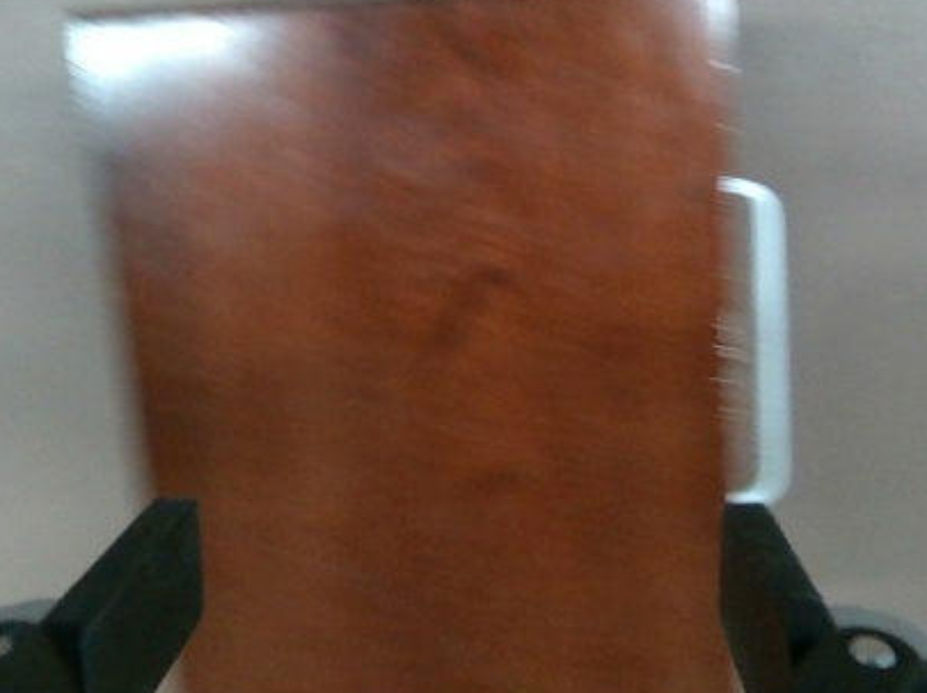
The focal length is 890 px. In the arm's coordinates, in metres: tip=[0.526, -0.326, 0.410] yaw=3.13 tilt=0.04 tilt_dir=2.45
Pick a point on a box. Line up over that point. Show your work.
Box: at (429, 346)
Where the gripper would land: (474, 307)
Offset right in the picture ≈ -0.019 m
Offset up in the picture ≈ -0.016 m
Picture right, in the arm's axes = (cos(yaw), sin(yaw)) = (cos(3.13), sin(3.13)) = (-1.000, 0.012)
Picture up, in the arm's axes = (-sin(yaw), cos(yaw)) = (-0.012, -1.000)
Move = offset right × picture right + offset up × picture up = -0.019 × (-1.000, 0.012) + (-0.016) × (-0.012, -1.000) = (0.019, 0.016) m
Goal = tip + move = (0.526, -0.326) + (0.019, 0.016) = (0.545, -0.310) m
Distance to move = √(0.019² + 0.016²) = 0.025 m
Already lined up (within 0.02 m)? 0.025 ≥ 0.02, so no
